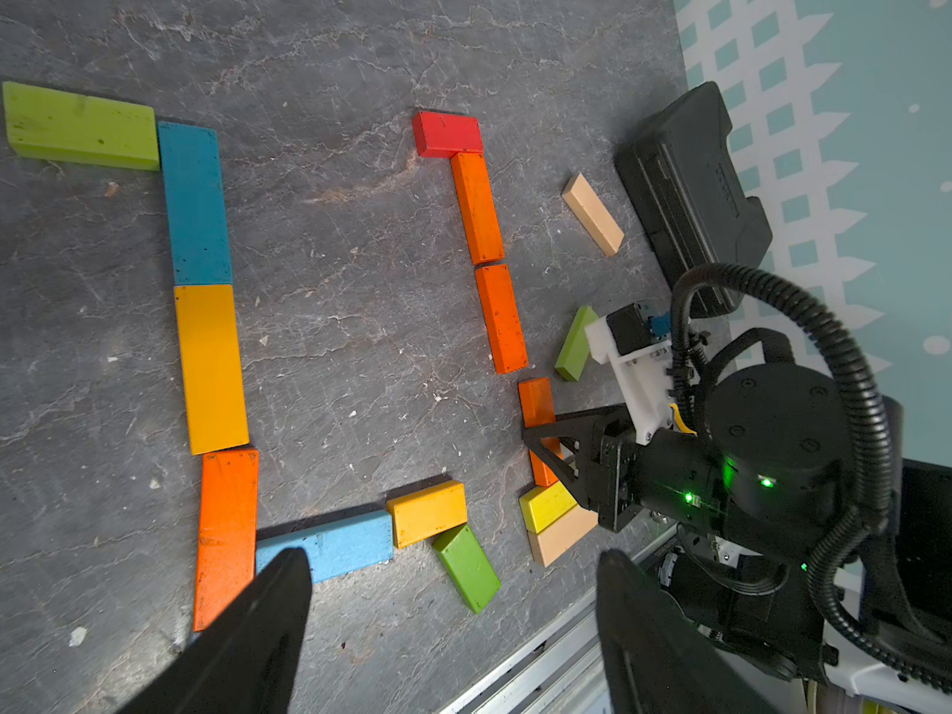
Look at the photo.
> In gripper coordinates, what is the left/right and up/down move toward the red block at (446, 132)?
left: 0.1 in / up: 3.4 in
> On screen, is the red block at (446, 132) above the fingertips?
yes
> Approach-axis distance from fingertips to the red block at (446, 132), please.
~12.4 in
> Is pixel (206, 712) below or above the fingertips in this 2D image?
below
